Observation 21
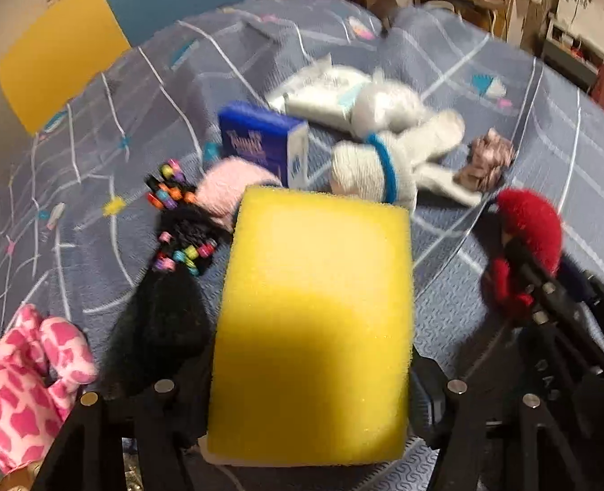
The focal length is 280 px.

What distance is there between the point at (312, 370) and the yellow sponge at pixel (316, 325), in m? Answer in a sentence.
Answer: I'd say 0.015 metres.
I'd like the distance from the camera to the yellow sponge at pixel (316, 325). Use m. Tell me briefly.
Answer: Approximately 0.087 metres.
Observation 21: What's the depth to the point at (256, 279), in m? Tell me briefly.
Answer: Roughly 0.092 metres from the viewpoint.
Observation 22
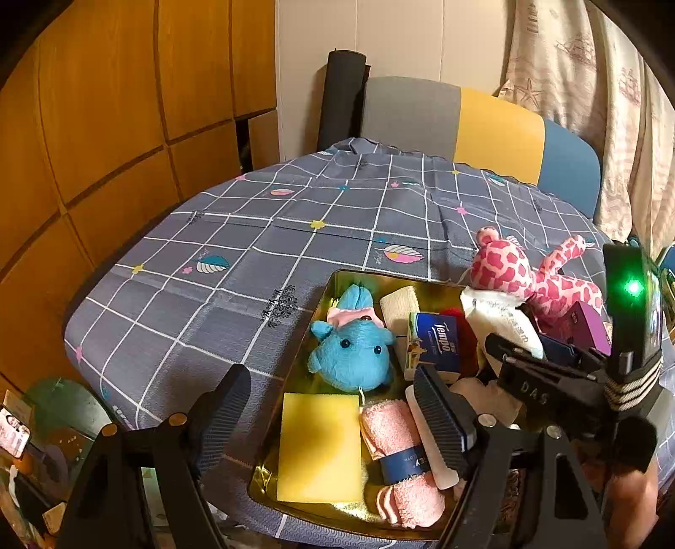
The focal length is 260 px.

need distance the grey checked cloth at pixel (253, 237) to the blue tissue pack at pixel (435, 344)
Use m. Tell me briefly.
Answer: Around 0.378 metres, point to point.
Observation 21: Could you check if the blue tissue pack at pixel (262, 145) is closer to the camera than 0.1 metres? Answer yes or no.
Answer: No.
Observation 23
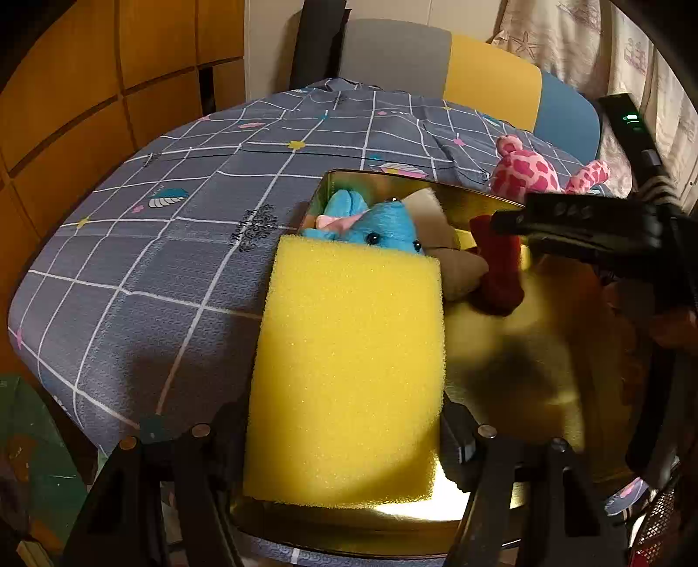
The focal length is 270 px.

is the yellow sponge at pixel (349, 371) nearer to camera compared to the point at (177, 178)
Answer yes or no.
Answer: Yes.
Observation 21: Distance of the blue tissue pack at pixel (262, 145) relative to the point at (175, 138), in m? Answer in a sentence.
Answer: It's about 0.156 metres.
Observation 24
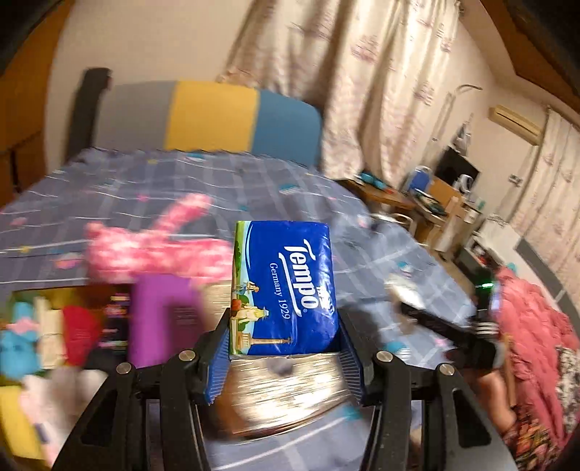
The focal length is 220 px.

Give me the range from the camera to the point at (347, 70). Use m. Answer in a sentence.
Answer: It's roughly 0.838 metres from the lens.
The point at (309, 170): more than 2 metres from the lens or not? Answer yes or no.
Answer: No.
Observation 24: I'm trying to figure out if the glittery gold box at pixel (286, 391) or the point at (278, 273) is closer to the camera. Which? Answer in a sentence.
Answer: The point at (278, 273) is nearer the lens.
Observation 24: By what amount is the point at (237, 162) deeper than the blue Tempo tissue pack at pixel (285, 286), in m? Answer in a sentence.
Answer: It's 0.717 metres deeper.
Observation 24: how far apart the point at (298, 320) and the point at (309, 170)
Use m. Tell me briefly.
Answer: 0.947 metres
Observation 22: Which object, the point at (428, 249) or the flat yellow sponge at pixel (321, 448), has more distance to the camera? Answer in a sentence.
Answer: The point at (428, 249) is further.
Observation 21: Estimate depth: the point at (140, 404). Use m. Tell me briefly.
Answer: Estimated at 0.061 metres.
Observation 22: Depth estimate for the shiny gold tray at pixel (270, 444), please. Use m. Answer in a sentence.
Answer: I'd estimate 0.201 metres.
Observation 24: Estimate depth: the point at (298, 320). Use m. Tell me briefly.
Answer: 0.096 metres.
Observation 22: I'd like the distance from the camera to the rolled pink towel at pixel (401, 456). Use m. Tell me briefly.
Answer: 0.178 metres, roughly.
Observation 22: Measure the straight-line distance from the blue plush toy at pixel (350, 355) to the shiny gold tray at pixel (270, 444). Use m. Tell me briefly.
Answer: 0.110 metres or so.
